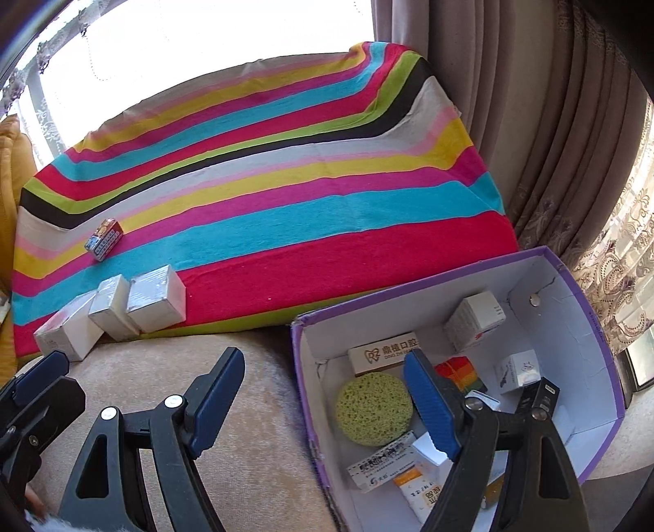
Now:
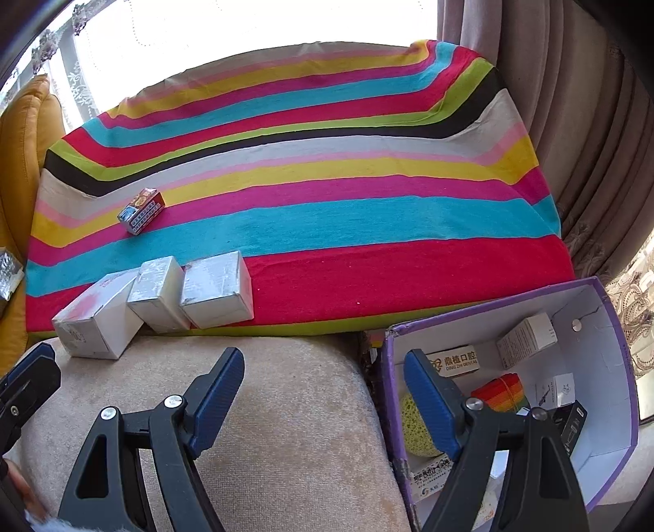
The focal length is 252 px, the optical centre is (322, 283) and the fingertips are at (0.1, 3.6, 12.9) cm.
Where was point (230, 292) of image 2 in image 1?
[159, 298]
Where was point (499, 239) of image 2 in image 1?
[422, 223]
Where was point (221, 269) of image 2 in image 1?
[155, 279]
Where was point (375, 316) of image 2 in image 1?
[285, 309]
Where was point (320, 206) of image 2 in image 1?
[247, 217]
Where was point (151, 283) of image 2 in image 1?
[105, 297]
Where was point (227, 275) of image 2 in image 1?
[159, 284]
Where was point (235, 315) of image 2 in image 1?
[169, 318]
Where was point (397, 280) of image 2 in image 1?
[307, 275]
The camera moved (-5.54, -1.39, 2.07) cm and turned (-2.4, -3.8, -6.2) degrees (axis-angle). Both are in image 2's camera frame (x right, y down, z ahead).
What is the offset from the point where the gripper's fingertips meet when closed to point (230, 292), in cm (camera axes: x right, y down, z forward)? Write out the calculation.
Match in image 1: (159, 298)
Lens distortion: too large to triangulate
Estimated depth ≈ 15.0 cm
Right of the camera ≈ -5.8 cm
Down from the camera ≈ 0.6 cm
Offset = (right, down, depth) - fingertips = (-5.8, 0.6, 15.0) - (0.1, 3.6, 12.9) = (-5.9, -3.0, 2.1) cm
Between the fingers? no
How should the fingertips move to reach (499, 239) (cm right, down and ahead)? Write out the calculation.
Match in image 1: (422, 223)
Lens distortion: too large to triangulate
Estimated depth ≈ 20.9 cm
Right of the camera ≈ 18.1 cm
Down from the camera ≈ -4.5 cm
Offset = (right, down, depth) - fingertips = (18.1, -4.5, 20.9) - (0.1, 3.6, 12.9) = (18.0, -8.1, 8.0) cm
Between the fingers? no
